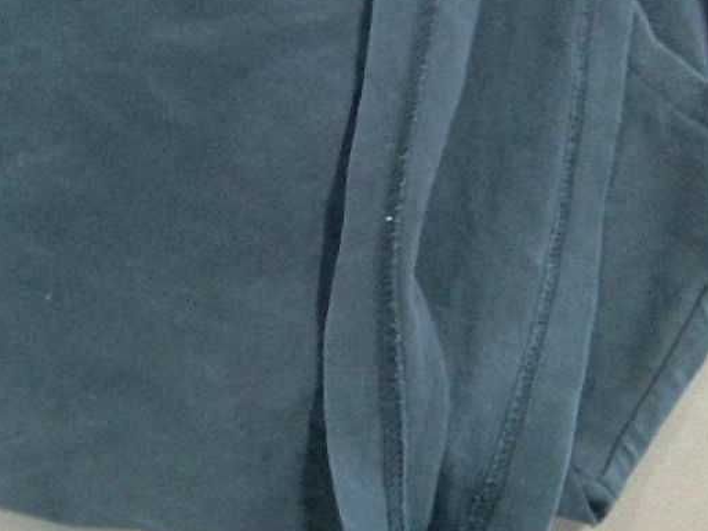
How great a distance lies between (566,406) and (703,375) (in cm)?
5.3

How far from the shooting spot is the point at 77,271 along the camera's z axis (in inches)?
7.64

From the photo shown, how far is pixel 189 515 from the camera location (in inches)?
7.37

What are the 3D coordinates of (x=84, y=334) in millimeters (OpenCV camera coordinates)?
(-81, 21, 189)

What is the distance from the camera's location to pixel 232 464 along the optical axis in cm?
18.8

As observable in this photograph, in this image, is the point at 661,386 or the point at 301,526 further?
the point at 661,386

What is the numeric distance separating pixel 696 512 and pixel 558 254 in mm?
97

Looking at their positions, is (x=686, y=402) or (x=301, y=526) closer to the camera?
(x=301, y=526)

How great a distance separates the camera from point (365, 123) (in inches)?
8.13

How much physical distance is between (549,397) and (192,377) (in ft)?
0.370

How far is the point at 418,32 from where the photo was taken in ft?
0.714

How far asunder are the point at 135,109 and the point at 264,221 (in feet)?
0.182

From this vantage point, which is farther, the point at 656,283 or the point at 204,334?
the point at 656,283

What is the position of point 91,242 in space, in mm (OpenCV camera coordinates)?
(-82, -7, 196)

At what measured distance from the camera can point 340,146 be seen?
212mm

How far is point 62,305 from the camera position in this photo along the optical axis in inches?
7.51

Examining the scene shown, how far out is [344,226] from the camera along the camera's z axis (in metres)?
0.200

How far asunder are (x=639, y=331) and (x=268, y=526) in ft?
0.446

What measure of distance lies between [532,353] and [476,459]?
3.8cm

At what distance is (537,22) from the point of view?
225 mm

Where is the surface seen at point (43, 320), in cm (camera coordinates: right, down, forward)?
(-9.3, 1.7, 18.9)
